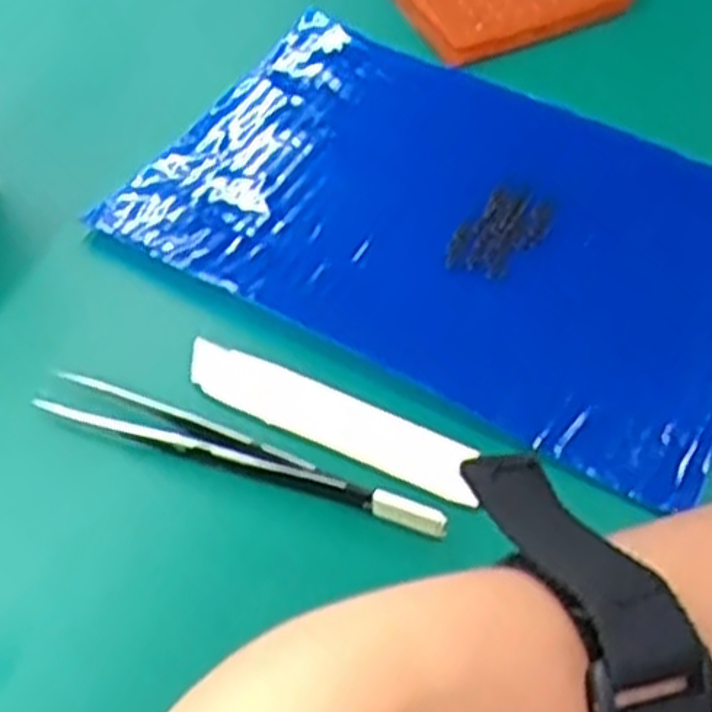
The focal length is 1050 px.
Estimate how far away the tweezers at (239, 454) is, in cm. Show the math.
Edges: (36, 397), (445, 534)
Real size across the view ≈ 12.7 cm
Apparent size = √((445 − 36)² + (534 − 397)²) = 431 px
Depth = focal length × real size ÷ apparent size = 1050 × 12.7 ÷ 431 = 30.9 cm
